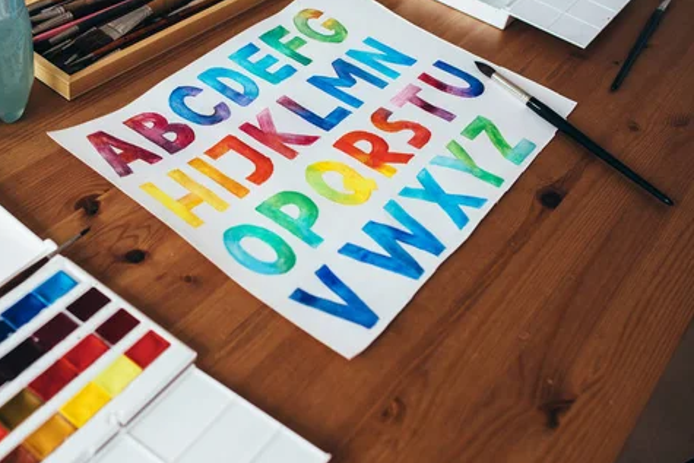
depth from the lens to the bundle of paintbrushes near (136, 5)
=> roughly 85.0cm
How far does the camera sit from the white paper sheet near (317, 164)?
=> roughly 76.8cm
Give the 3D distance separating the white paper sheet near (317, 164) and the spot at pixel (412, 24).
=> roughly 18.0cm
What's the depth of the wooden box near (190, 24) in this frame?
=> roughly 84.6cm
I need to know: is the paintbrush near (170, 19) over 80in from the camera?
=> no
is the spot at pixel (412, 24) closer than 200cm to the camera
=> yes
